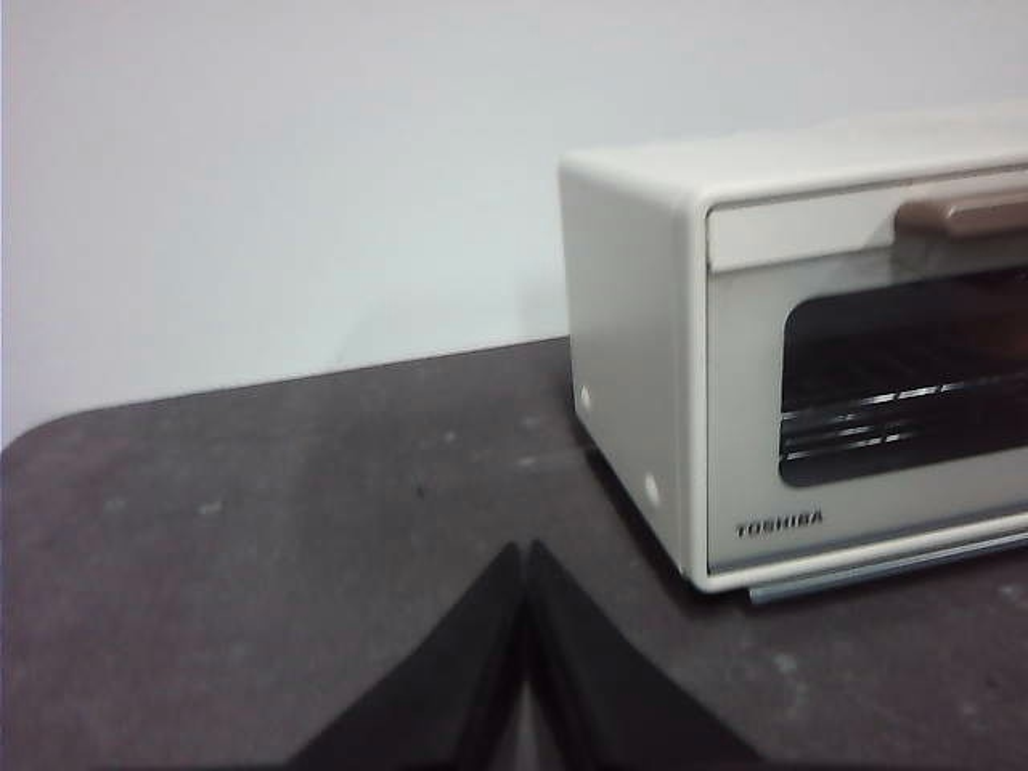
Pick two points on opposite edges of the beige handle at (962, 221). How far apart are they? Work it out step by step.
Actual size ≈ 1.5 cm
Opposite edges: (960, 196), (964, 238)
Size in pixels = sqrt((964 - 960)^2 + (238 - 196)^2) = 42 px
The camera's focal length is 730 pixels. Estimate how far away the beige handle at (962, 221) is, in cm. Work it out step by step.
Distance from the camera = focal length * actual size / size in pixels = 730 * 1.5 / 42 = 26.1 cm
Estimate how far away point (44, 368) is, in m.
0.682
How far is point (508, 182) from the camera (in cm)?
69.9
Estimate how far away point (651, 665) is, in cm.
7.8
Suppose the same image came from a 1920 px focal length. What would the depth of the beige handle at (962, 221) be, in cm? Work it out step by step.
Distance from the camera = focal length * actual size / size in pixels = 1920 * 1.5 / 42 = 68.6 cm
